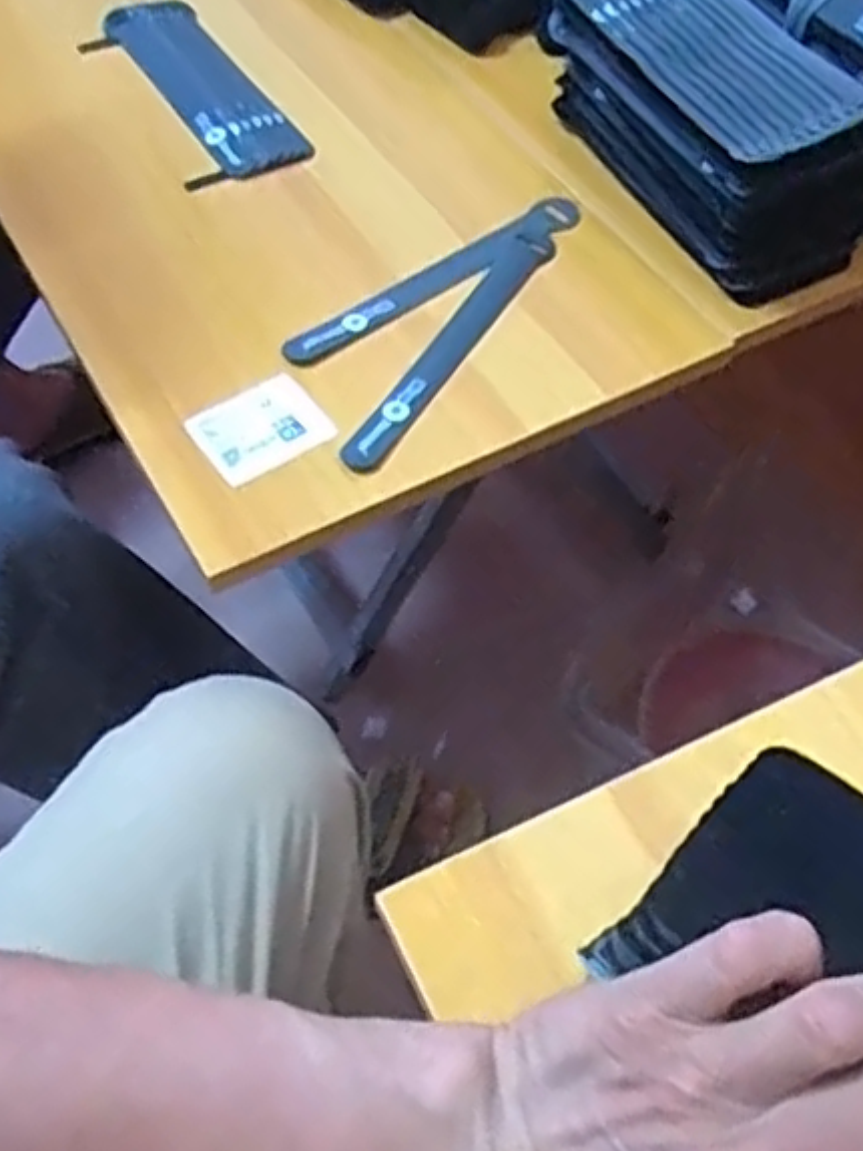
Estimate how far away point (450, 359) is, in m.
0.597
